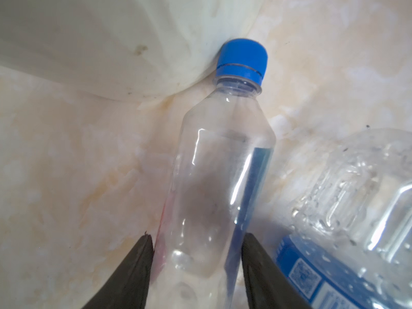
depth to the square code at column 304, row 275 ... 8.9 cm
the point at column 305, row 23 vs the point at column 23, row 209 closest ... the point at column 305, row 23
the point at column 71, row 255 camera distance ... 15.6 cm
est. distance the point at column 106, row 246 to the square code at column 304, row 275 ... 15.2 cm
